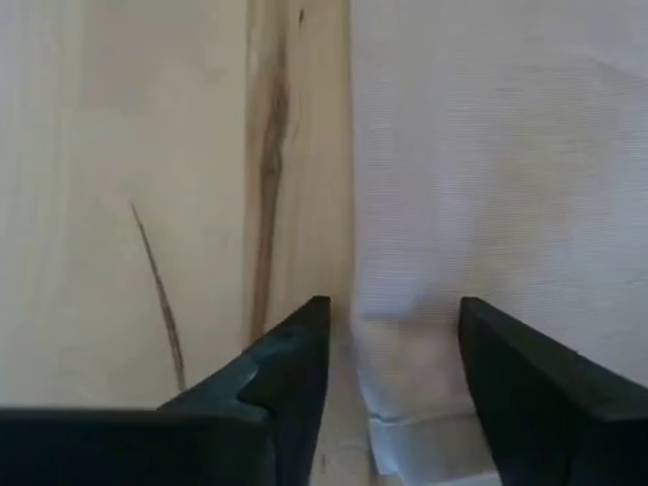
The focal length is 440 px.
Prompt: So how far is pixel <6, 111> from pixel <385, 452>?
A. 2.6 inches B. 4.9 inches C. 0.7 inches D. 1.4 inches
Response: B.

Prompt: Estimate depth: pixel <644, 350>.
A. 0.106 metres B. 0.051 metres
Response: A.

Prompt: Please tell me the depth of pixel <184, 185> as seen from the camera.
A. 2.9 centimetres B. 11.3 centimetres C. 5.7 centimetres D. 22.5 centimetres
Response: B.

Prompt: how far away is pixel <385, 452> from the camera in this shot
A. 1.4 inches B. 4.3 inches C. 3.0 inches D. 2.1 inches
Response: B.

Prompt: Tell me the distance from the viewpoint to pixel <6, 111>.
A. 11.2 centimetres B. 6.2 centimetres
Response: A.

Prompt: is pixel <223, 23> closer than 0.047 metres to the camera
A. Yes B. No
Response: B.

